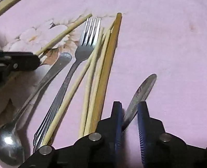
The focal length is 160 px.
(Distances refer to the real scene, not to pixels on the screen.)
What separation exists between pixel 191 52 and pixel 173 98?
0.07 metres

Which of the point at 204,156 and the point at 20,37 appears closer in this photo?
the point at 204,156

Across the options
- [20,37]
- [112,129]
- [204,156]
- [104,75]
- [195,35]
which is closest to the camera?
[204,156]

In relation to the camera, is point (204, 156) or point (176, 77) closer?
point (204, 156)

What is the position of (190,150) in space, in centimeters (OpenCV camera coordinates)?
(4.4, 3.6, 6.9)

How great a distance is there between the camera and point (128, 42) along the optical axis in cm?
18.9

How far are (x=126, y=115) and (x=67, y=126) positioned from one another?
5.3cm

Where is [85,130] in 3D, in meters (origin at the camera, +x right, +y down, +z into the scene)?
(-0.015, 0.039, 0.128)

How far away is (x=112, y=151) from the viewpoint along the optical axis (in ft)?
0.25

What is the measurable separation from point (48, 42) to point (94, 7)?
0.349ft

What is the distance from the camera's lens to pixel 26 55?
0.16 meters

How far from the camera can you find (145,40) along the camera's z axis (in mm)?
188

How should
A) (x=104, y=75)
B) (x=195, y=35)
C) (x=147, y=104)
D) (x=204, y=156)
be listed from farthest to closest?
(x=195, y=35), (x=104, y=75), (x=147, y=104), (x=204, y=156)

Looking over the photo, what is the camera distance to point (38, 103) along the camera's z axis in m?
0.15

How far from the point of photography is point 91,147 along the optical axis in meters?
0.08

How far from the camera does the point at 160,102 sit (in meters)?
0.14

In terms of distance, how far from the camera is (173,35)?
0.19 m

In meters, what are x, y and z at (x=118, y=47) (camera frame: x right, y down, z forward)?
(0.017, -0.043, 0.185)

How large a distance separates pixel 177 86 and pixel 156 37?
7.8 cm

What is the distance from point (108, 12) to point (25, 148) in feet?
0.73

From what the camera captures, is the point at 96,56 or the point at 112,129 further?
the point at 96,56

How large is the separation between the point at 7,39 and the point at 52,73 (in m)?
0.14

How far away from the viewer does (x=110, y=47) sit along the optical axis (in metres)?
0.18
